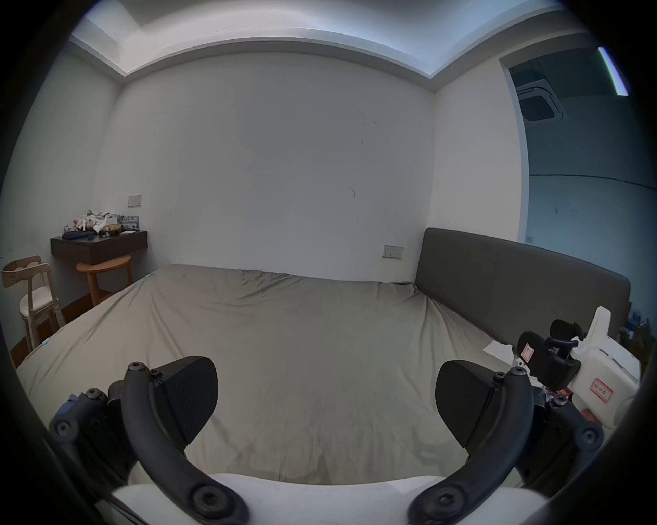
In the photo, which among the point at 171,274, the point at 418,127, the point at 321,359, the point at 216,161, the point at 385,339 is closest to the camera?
the point at 321,359

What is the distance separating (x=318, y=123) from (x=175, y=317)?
146.1cm

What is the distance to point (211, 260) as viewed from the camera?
126.9cm

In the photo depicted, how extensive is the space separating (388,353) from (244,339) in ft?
1.717

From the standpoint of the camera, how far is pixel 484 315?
32.10 inches

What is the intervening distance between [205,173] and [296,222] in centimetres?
78.0

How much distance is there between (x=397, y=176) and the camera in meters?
1.359

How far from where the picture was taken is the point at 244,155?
1141 mm

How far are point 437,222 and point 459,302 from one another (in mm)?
669

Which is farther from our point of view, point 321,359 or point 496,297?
point 496,297

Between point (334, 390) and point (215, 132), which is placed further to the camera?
point (215, 132)

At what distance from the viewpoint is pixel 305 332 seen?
2.396 feet

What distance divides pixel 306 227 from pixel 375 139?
0.864m

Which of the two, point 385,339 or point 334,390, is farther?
point 385,339

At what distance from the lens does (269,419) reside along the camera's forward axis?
335mm

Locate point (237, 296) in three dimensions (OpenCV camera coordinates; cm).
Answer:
(-46.7, 16.8, 91.9)

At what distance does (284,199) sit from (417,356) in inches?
47.25

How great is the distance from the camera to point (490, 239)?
82.5cm

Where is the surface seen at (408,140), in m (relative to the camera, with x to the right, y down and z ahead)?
(0.647, -1.004, 1.299)

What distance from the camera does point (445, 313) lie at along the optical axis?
1029 millimetres

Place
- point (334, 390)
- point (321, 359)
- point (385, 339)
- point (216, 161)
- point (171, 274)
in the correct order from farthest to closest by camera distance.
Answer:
1. point (216, 161)
2. point (171, 274)
3. point (385, 339)
4. point (321, 359)
5. point (334, 390)

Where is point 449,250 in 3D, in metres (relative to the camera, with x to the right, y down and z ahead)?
(0.817, -0.090, 1.159)

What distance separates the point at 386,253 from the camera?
1487mm
